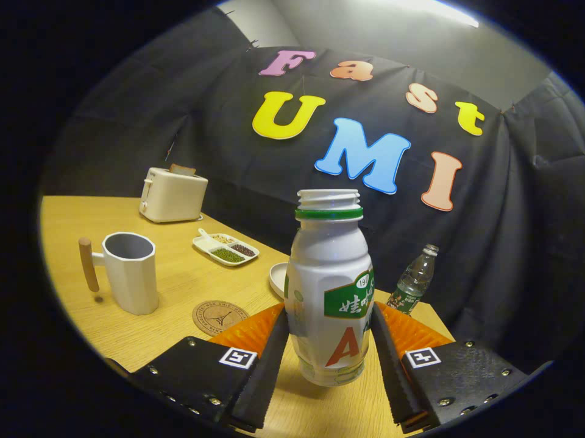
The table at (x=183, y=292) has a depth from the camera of 29 cm.
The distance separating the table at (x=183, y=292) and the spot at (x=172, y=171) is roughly 56 cm.
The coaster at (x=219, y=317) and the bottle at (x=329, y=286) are 24 cm apart.
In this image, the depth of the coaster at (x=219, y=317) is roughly 25 cm.
